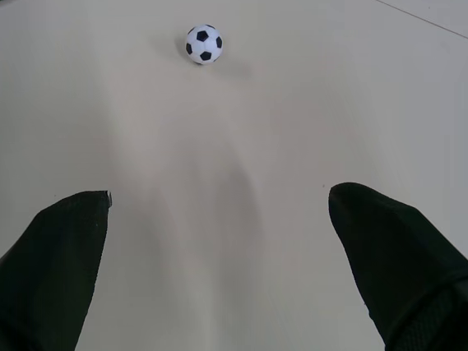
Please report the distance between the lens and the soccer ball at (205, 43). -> 18.1 centimetres.
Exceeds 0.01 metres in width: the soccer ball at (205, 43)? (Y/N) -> Y.
